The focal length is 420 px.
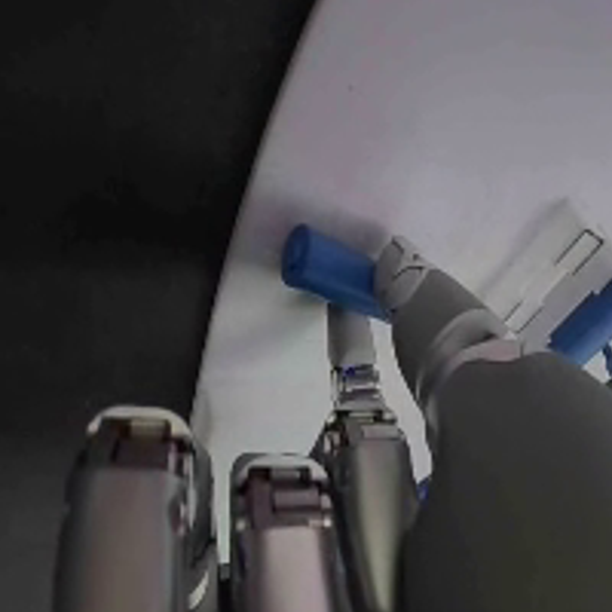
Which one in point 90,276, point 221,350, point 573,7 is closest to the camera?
point 573,7

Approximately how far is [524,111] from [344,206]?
58 millimetres

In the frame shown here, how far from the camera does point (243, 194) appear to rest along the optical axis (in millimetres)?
114

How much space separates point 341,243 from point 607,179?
0.353ft

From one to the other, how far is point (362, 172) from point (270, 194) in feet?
0.081

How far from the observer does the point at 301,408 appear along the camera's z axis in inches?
7.40

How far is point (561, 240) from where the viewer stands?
0.138 m

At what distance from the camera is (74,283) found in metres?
0.115

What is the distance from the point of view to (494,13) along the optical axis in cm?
8.6

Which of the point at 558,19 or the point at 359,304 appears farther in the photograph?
the point at 359,304

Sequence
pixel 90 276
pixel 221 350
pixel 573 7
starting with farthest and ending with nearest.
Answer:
pixel 221 350
pixel 90 276
pixel 573 7

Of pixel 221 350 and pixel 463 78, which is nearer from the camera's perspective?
pixel 463 78

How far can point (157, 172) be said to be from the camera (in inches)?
4.06

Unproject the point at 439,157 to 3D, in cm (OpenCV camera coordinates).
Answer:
(3.6, -3.5, 11.4)

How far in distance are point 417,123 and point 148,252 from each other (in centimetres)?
7.8

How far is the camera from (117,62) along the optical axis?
0.084 m

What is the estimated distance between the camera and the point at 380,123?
0.103 metres

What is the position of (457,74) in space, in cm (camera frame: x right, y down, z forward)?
(3.5, -4.9, 9.7)

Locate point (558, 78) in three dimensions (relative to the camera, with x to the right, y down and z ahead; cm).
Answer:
(6.8, -5.7, 10.0)

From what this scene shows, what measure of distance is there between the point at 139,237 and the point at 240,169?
0.031 metres

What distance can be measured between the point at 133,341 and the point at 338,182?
0.078 meters

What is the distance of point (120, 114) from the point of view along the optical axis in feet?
0.299
